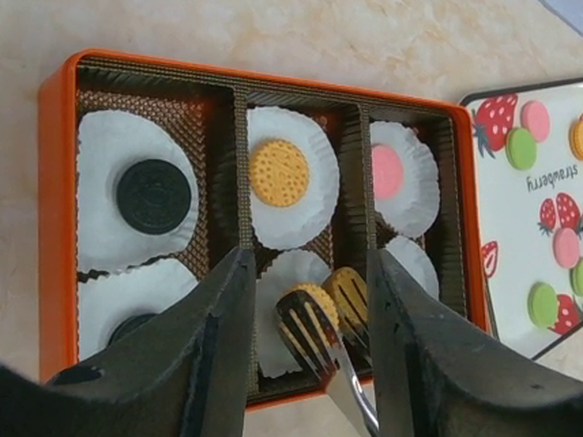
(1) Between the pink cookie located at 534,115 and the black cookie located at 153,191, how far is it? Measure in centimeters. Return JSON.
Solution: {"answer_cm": 44.6}
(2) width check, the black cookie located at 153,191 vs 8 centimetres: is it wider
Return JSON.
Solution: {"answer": false}
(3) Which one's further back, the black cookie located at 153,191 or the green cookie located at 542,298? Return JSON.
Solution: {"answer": "green cookie"}
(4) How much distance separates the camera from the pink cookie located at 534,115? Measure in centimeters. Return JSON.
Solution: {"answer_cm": 63.6}
